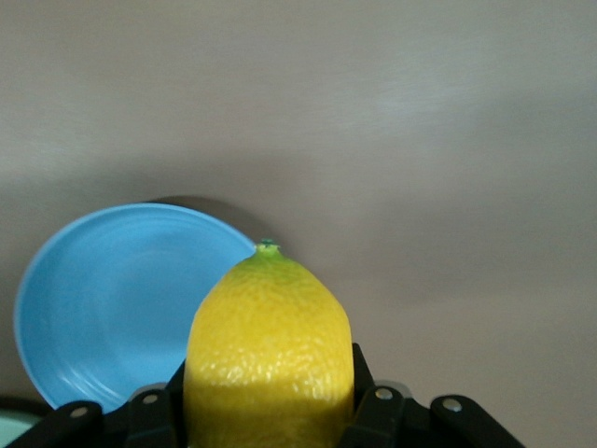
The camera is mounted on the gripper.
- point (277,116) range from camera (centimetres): 25.2
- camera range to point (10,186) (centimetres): 25.5
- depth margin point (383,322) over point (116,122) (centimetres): 4.2
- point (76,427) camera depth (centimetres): 9.7
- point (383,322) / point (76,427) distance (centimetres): 23.3
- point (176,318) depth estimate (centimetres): 27.4
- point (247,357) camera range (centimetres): 10.3
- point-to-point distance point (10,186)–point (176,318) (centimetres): 15.1
